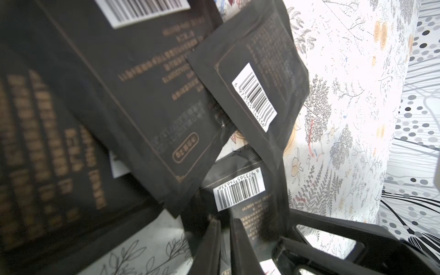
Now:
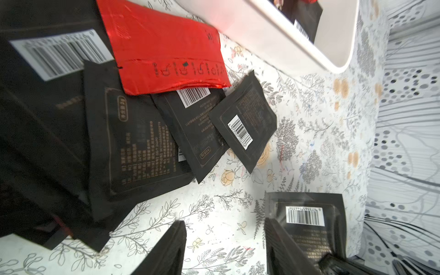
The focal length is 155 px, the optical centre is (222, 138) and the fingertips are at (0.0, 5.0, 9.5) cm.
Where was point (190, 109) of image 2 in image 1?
[132, 36]
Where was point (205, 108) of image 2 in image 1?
[180, 41]
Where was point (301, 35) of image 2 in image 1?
out of view
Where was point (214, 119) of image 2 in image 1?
[203, 71]
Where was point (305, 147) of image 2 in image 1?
[338, 120]
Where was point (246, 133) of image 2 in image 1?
[266, 102]
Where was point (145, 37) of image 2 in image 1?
out of view
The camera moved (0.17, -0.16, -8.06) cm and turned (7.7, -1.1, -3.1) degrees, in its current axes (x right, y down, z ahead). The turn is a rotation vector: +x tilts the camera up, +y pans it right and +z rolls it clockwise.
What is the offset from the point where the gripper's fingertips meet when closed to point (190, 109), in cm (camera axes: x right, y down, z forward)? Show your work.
In image 1: (132, 36)
Lens distortion: small
Corrected for the turn = (132, 36) rotated by (-7.7, 1.1, 3.1) degrees = (147, 60)
Disparity in y = 60 - 109 = -49 px
Pixels from centre = 60 - 138 = -78 px
Depth = (focal length × move down - pixels from centre × move ahead) / disparity = (155 × (-0.16) - (-78) × (-8.06)) / (-49) = (-24.8 - 628.68) / (-49) = -653.48 / (-49) = 13.3 cm
Right of the camera ≈ -2.7 cm
Down from the camera ≈ -2.3 cm
Offset = (right, down, depth) - fingertips = (-2.7, -2.3, 13.3) - (0.0, 5.0, 9.5) = (-2.7, -7.3, 3.8) cm
Would closing now pinch that exact spot? no
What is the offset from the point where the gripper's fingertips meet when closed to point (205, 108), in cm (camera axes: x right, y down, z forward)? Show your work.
In image 1: (180, 41)
Lens distortion: small
Corrected for the turn = (180, 41) rotated by (-7.7, 1.1, 3.1) degrees = (190, 66)
Disparity in y = 66 - 108 = -42 px
Pixels from centre = 66 - 138 = -72 px
Depth = (focal length × move down - pixels from centre × move ahead) / disparity = (155 × (-0.16) - (-72) × (-8.06)) / (-42) = (-24.8 - 580.32) / (-42) = -605.12 / (-42) = 14.4 cm
Right of the camera ≈ -1.5 cm
Down from the camera ≈ -2.6 cm
Offset = (right, down, depth) - fingertips = (-1.5, -2.6, 14.4) - (0.0, 5.0, 9.5) = (-1.5, -7.6, 4.9) cm
Would closing now pinch that exact spot? no
